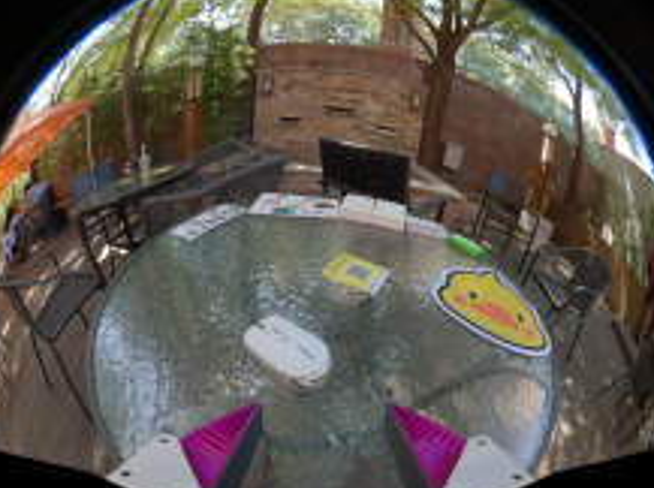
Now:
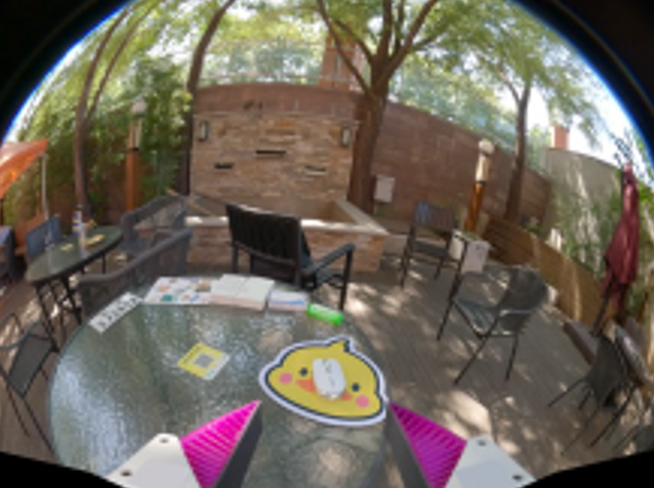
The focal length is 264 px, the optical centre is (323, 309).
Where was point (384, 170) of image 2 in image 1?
[453, 138]
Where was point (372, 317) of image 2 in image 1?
hidden
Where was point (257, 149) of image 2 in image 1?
[325, 105]
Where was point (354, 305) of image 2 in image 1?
hidden
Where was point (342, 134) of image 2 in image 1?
[411, 97]
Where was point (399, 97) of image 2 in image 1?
[464, 71]
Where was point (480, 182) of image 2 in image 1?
[545, 163]
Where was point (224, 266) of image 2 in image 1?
hidden
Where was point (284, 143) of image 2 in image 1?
[353, 101]
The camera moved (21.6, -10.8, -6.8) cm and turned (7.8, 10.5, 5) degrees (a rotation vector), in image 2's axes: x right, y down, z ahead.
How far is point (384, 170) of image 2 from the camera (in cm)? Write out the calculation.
Same point in image 1: (453, 138)
Lens distortion: too large to triangulate
Depth ≈ 406.9 cm
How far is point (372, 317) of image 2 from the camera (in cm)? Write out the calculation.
Same point in image 1: hidden, so can't triangulate
Depth ≈ 206.6 cm
